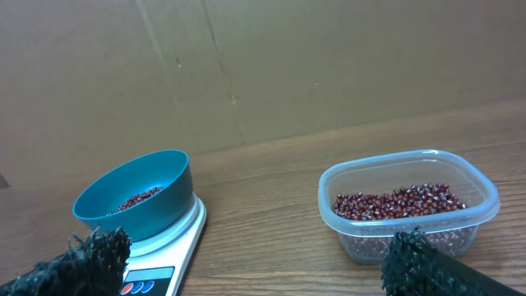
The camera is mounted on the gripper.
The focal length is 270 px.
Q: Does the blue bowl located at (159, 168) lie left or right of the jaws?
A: In the photo, the blue bowl is found to the left of the gripper.
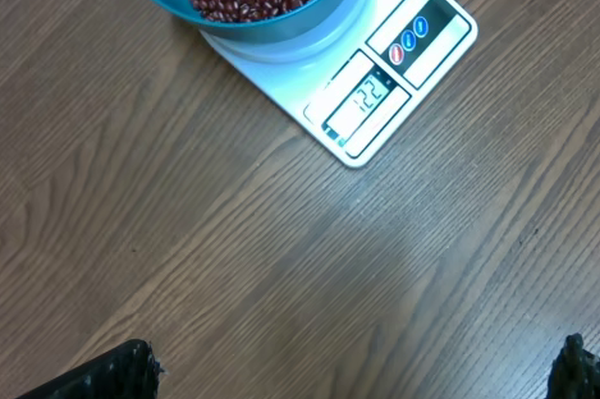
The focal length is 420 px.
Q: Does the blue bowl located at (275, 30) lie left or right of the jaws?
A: In the photo, the blue bowl is found to the left of the gripper.
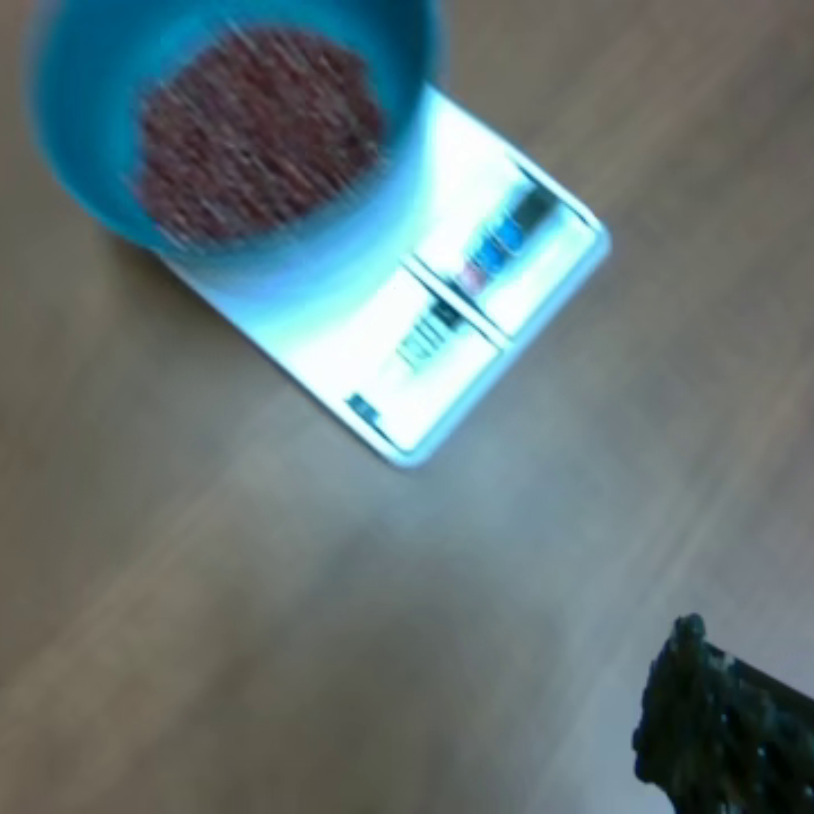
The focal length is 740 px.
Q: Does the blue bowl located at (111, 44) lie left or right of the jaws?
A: In the photo, the blue bowl is found to the left of the gripper.
